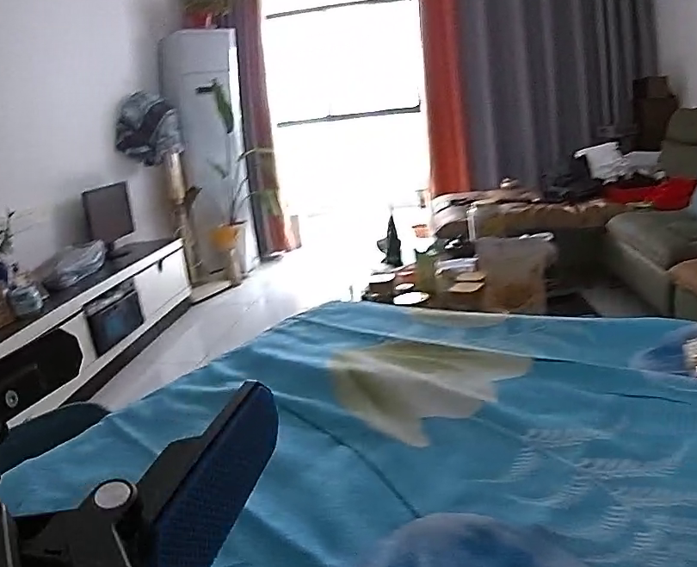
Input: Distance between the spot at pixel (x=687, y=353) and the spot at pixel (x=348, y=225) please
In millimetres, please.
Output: 3868 millimetres
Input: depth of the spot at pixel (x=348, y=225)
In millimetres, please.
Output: 4158 millimetres
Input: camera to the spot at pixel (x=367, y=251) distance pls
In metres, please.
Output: 3.837 metres
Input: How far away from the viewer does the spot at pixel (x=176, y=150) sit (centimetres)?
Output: 317.5 centimetres
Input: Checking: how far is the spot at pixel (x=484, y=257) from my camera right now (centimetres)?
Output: 119.6 centimetres
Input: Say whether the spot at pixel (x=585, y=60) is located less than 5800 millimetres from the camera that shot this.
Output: yep
